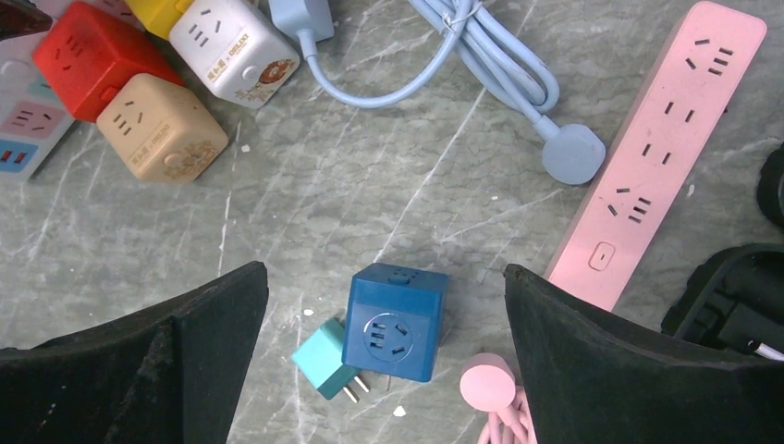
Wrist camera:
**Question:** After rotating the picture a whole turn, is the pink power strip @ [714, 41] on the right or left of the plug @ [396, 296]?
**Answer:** right

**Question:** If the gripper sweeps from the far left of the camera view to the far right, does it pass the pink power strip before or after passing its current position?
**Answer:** after

